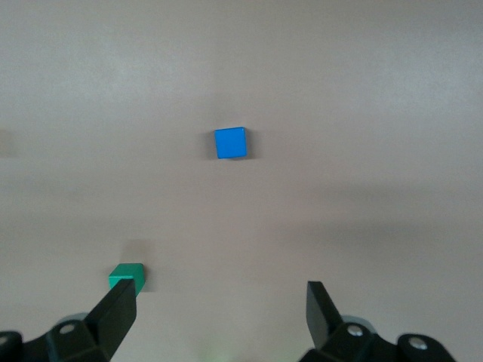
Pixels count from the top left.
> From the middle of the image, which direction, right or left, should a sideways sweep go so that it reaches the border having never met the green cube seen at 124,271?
right
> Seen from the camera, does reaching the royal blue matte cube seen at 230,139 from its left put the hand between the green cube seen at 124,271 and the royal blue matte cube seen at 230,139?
yes
